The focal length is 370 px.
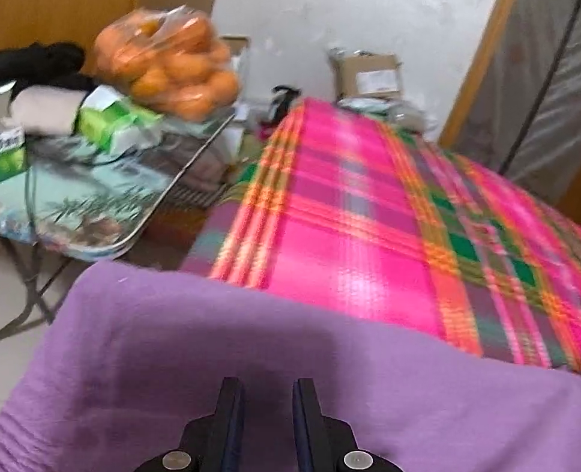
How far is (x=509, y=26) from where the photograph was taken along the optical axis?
1223 millimetres

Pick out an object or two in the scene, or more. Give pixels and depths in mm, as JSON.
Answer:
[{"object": "folding table", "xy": [47, 193], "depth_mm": 414}, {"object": "purple fleece garment", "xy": [335, 397], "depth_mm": 136}, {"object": "plaid bed", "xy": [371, 241], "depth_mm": 270}]

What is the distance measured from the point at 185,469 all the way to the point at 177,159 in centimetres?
54.2

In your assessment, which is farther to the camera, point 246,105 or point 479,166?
point 246,105

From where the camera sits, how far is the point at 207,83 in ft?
2.21

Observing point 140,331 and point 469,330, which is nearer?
point 140,331

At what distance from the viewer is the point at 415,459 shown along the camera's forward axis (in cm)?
12.9

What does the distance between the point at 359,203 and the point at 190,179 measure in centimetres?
87.9

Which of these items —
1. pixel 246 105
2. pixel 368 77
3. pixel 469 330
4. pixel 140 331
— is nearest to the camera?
pixel 140 331

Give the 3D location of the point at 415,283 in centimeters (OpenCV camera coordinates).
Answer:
(8.6, 3.1, 24.4)

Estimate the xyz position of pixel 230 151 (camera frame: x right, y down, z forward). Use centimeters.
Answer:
(-19.0, -28.0, 118.0)

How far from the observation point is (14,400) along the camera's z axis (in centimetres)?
10.3

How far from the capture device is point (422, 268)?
26.3cm

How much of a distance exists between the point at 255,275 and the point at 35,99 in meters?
0.58

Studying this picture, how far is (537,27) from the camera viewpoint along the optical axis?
1192mm

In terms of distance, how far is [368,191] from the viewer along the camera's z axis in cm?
33.5

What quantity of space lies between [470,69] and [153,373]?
1.43 m

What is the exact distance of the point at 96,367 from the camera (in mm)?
121
